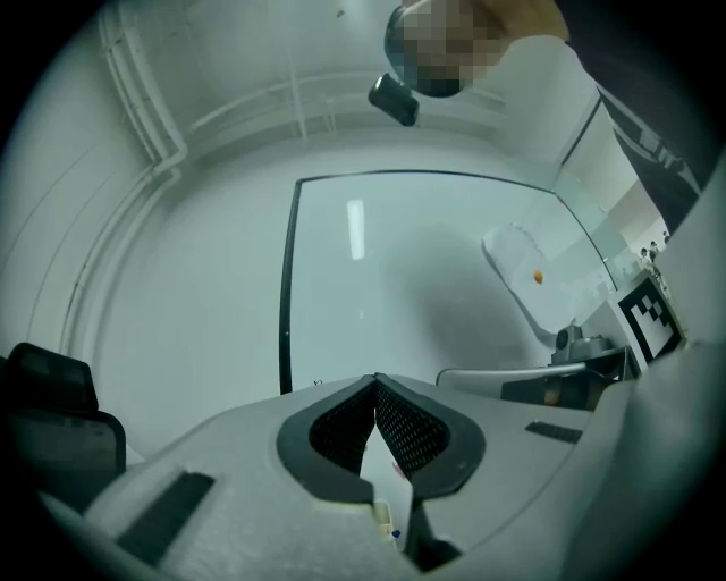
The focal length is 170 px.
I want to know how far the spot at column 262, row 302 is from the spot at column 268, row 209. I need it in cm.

Approximately 27.5cm.

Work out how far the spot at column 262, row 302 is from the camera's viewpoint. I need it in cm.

Approximately 29.5cm.

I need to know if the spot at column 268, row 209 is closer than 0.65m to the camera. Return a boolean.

True

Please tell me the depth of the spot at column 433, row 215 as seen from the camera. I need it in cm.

Approximately 38.1cm.

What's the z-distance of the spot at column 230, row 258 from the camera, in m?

Approximately 0.340m.

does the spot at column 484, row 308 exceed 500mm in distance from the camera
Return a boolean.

False

